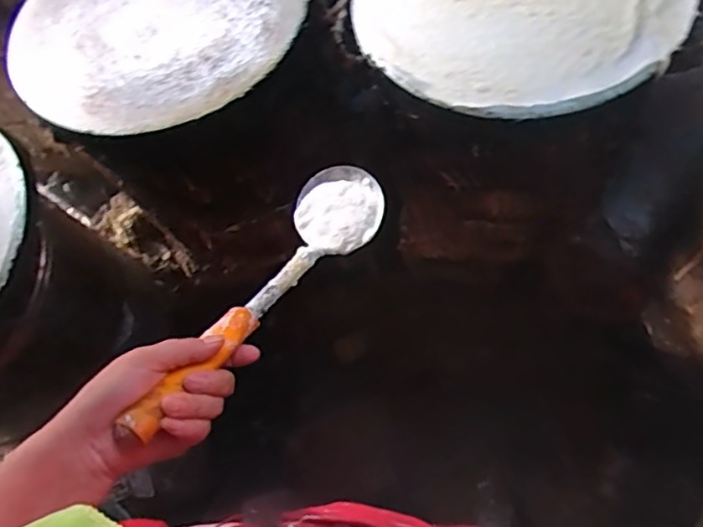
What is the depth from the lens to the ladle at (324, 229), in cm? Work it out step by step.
Edges: (373, 176), (120, 431)
Physical size parallel to the image plane ~ 32.2 cm
Size in pixels = sqrt((373 - 120)**2 + (431 - 176)**2) = 359 px
Focal length ~ 610 px
Depth = focal length * physical size / size in pixels = 610 * 32.2 / 359 = 54.7 cm
